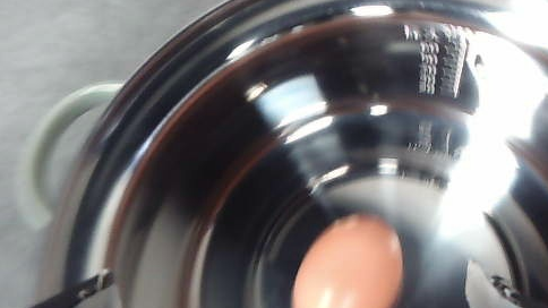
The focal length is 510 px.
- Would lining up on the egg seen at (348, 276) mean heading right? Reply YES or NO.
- YES
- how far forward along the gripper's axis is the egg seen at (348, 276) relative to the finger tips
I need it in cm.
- roughly 6.7 cm
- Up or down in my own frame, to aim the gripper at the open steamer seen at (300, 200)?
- down
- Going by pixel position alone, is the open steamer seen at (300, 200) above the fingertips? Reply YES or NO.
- YES
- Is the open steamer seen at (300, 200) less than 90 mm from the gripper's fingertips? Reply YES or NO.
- NO
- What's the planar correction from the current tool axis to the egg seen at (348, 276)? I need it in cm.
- 2.1 cm to the right, 3.8 cm down
